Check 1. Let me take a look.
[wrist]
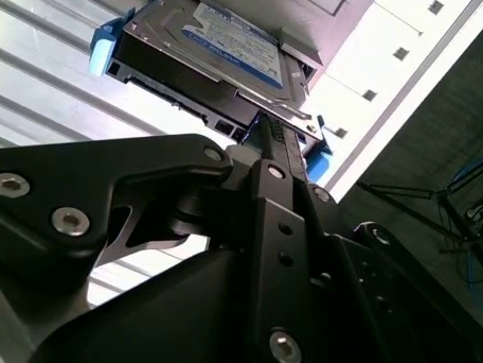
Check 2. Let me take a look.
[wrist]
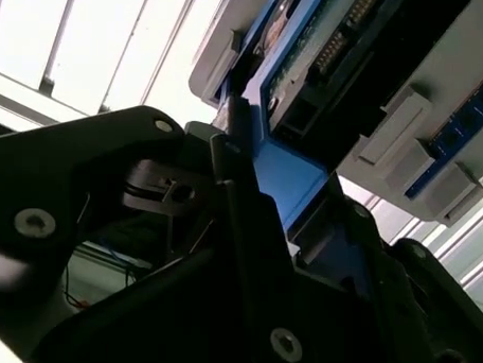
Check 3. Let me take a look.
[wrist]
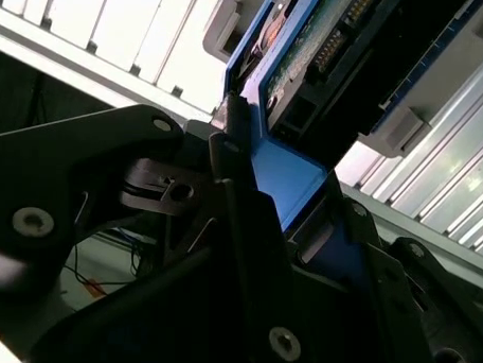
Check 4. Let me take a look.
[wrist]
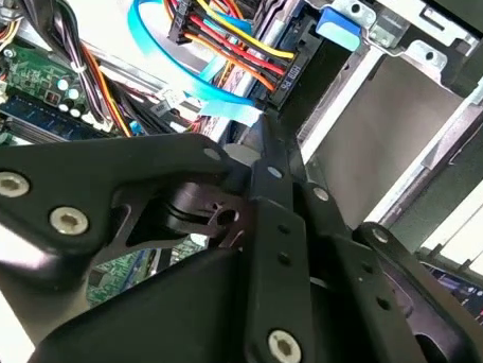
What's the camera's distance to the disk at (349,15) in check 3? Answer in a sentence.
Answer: The image puts the disk at (349,15) in check 3 at a depth of 115 millimetres.
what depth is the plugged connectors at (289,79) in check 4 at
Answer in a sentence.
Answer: The camera sees the plugged connectors at (289,79) in check 4 at a depth of 172 millimetres.
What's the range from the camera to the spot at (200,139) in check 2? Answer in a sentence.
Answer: The distance between the camera and the spot at (200,139) in check 2 comes out to 118 millimetres.
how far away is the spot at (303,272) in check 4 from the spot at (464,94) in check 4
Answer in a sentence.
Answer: In the real scene, the spot at (464,94) in check 4 and the spot at (303,272) in check 4 are separated by 118 millimetres, point to point.
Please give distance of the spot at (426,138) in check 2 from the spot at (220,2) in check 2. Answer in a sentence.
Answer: The direct distance between the spot at (426,138) in check 2 and the spot at (220,2) in check 2 works out to 157 millimetres.
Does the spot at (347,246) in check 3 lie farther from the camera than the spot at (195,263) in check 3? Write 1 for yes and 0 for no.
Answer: 1
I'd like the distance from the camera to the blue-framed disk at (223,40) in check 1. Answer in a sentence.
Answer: From the look of it, the blue-framed disk at (223,40) in check 1 is 228 millimetres from the camera.
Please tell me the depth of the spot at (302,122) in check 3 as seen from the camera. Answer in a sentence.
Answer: The spot at (302,122) in check 3 has a depth from the camera of 129 millimetres.
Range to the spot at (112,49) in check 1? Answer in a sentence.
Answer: The image puts the spot at (112,49) in check 1 at a depth of 168 millimetres.
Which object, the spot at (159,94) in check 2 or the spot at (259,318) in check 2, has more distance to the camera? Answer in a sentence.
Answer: Of the two, the spot at (159,94) in check 2 and the spot at (259,318) in check 2, the farther is the spot at (159,94) in check 2.
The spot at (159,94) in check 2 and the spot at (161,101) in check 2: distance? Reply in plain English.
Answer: Straight-line distance, the spot at (159,94) in check 2 to the spot at (161,101) in check 2: 5 millimetres.
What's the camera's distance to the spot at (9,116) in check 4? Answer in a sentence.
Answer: The distance between the lens and the spot at (9,116) in check 4 is 293 millimetres.
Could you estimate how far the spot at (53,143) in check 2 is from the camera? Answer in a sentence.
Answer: The estimated depth of the spot at (53,143) in check 2 from the camera is 84 millimetres.
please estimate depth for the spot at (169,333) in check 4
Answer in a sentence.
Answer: The distance from the camera to the spot at (169,333) in check 4 is 68 millimetres.
